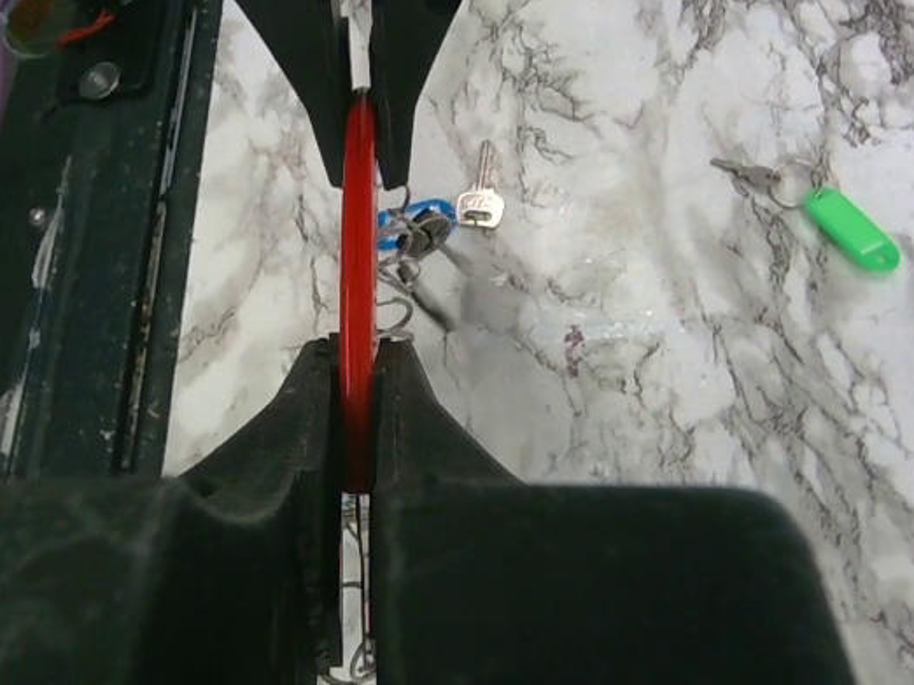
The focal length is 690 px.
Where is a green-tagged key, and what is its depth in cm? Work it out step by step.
Position in the image: (829, 207)
Edges: (809, 191), (893, 268)
Size in pixels = sqrt((893 - 809)^2 + (268 - 191)^2) = 114 px
Actual size ≈ 4.8 cm
Distance from the camera = focal length * actual size / size in pixels = 690 * 4.8 / 114 = 29.1 cm
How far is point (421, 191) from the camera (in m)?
0.375
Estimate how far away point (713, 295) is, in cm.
31.7
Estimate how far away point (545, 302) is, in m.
0.335
